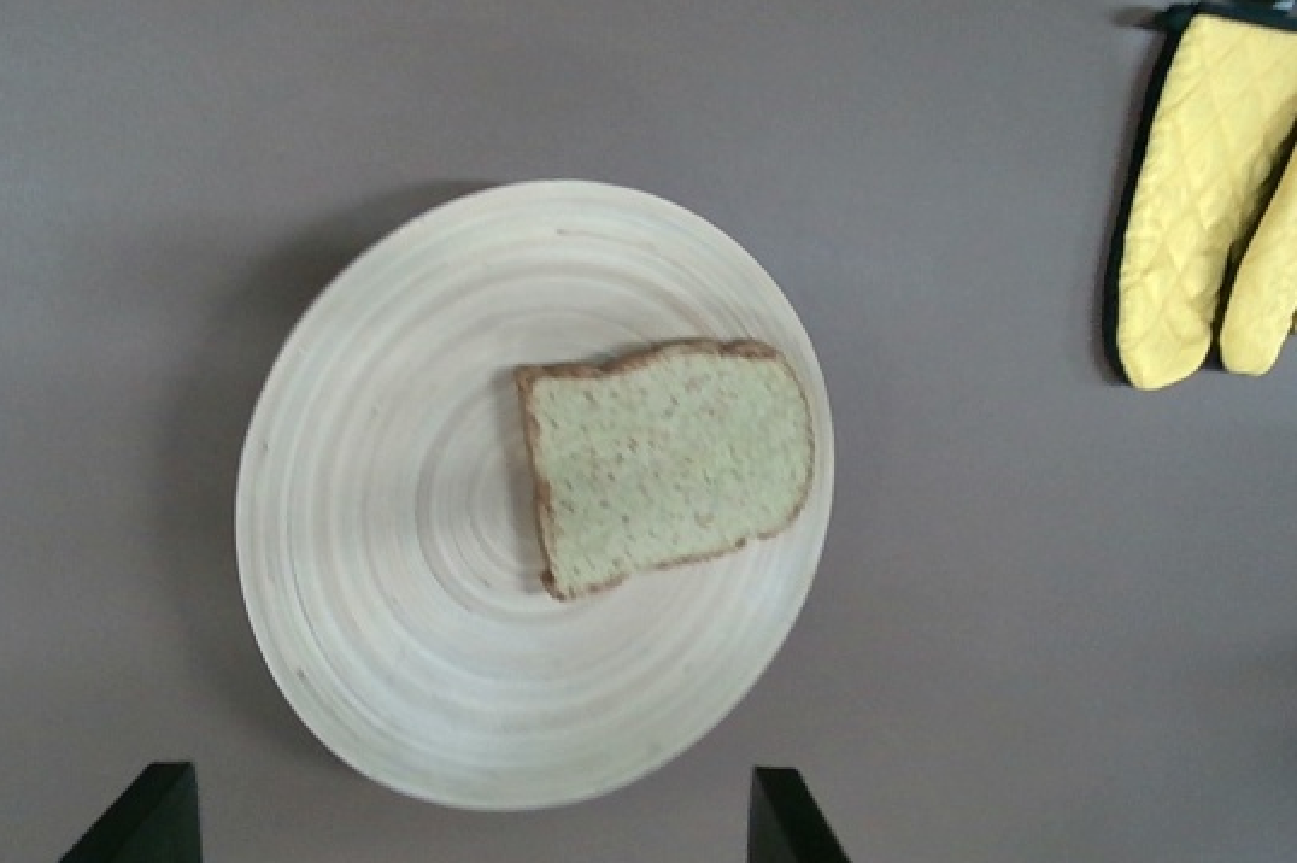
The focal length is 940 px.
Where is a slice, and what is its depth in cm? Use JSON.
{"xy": [673, 451], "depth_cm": 45.9}
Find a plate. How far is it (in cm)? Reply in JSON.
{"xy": [415, 640], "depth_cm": 45.1}
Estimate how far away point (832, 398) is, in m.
0.539
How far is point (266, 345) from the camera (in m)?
0.414
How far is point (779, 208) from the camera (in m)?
0.497
